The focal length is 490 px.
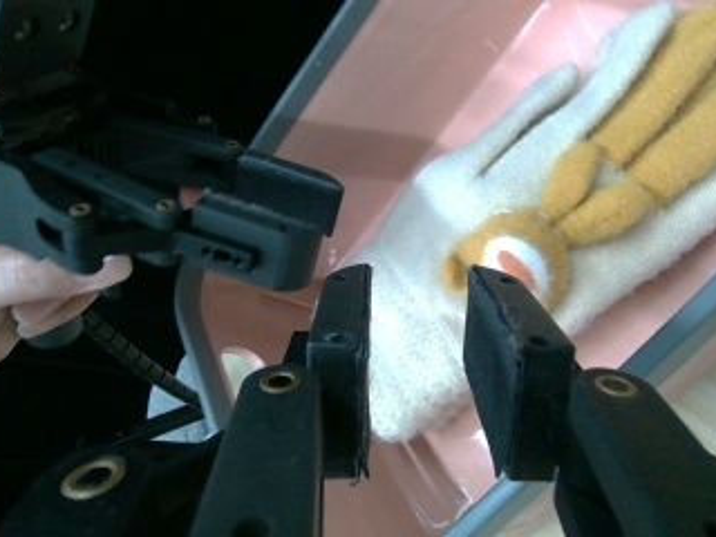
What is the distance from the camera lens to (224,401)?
20.5cm

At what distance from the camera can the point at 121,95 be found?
0.191 meters

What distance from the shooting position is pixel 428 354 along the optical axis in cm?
18.9

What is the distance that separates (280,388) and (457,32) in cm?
22.6

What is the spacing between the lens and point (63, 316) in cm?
19.9

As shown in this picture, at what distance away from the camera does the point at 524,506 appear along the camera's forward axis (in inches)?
3.65

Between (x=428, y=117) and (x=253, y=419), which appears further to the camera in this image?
(x=428, y=117)

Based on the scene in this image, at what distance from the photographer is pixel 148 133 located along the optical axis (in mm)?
183

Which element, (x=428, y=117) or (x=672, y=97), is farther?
(x=428, y=117)

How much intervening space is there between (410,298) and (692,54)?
0.436ft

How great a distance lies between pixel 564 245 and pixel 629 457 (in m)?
0.124

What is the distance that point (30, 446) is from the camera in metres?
1.170

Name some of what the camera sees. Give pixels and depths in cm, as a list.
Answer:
- fuzzy cream knit glove (479, 238): 17.1 cm

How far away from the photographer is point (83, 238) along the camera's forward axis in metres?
0.139

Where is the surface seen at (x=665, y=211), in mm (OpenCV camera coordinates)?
(102, -19, 158)

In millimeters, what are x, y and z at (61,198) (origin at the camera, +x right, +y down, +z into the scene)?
(-85, -20, 141)

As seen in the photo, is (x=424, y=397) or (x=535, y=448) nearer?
(x=535, y=448)

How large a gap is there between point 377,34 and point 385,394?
162 mm
